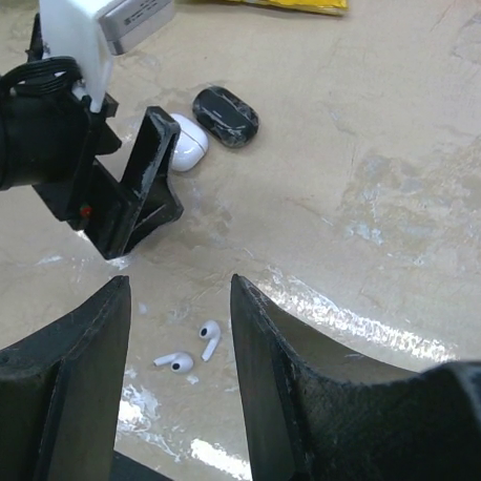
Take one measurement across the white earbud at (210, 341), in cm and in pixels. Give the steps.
Physical span ≈ 2.8 cm
Edges: (210, 320), (210, 357)
Span in the image = 357 - 320 = 37 px
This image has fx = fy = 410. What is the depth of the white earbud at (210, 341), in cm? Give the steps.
Depth = focal length * physical span / span in the image = 410 * 2.8 / 37 = 31.0 cm
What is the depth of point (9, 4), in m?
0.498
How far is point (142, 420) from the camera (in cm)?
31.8
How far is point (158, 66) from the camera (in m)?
0.420
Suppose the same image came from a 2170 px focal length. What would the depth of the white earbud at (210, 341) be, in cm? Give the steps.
Depth = focal length * physical span / span in the image = 2170 * 2.8 / 37 = 164.2 cm
